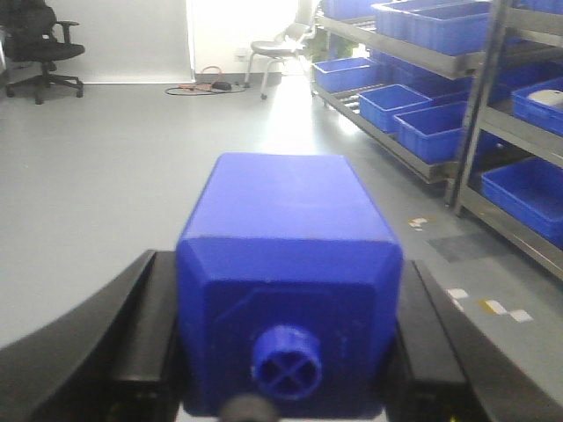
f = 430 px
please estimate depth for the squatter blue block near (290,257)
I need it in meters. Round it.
0.08 m
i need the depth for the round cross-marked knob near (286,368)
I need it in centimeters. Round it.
8 cm
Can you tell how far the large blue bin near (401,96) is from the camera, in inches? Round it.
107 in
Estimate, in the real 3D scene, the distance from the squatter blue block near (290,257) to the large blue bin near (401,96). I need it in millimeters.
2817 mm
